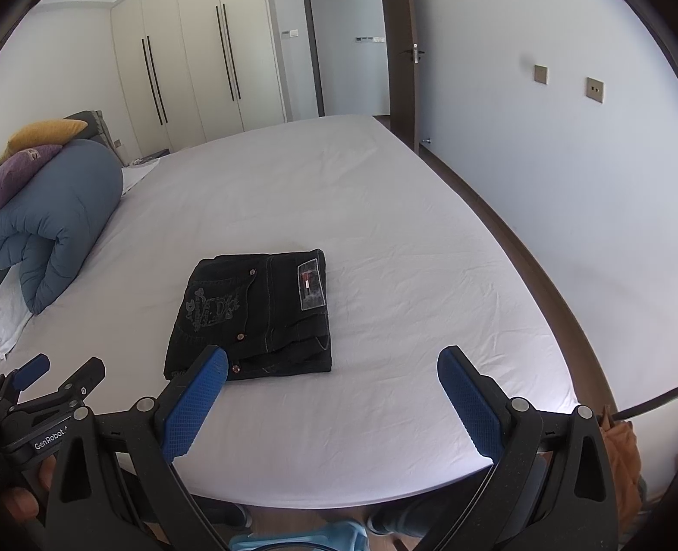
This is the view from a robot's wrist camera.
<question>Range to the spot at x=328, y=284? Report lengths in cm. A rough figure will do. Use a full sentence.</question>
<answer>The z-distance from the camera to the spot at x=328, y=284 is 42 cm.</answer>
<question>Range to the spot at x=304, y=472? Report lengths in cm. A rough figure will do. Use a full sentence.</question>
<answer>The z-distance from the camera to the spot at x=304, y=472 is 23 cm.</answer>
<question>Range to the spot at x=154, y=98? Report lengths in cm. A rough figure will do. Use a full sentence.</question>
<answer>The z-distance from the camera to the spot at x=154, y=98 is 173 cm.</answer>
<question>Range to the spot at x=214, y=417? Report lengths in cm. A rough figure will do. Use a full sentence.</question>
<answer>The z-distance from the camera to the spot at x=214, y=417 is 27 cm.</answer>
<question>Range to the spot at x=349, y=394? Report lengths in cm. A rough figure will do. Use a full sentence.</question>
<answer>The z-distance from the camera to the spot at x=349, y=394 is 29 cm.</answer>
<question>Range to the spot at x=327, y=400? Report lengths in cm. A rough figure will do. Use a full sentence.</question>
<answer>The z-distance from the camera to the spot at x=327, y=400 is 29 cm.</answer>
